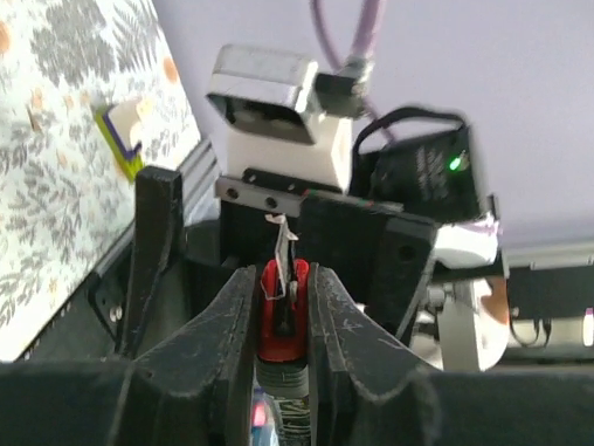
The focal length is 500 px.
What's the distance from my viewpoint to the surface at (131, 56)? (in cm) about 66.6 cm
Which object lies further away from the lens, the surface at (567, 155) or the surface at (290, 283)? the surface at (567, 155)
Seen from the camera, which is farther off, the surface at (232, 179) or the surface at (492, 76)? the surface at (492, 76)
Please estimate how far the surface at (290, 283) lies from the surface at (50, 351). (in cm) about 42.9 cm
How much distance separates the camera from the surface at (50, 351)? (in cm) about 47.0 cm
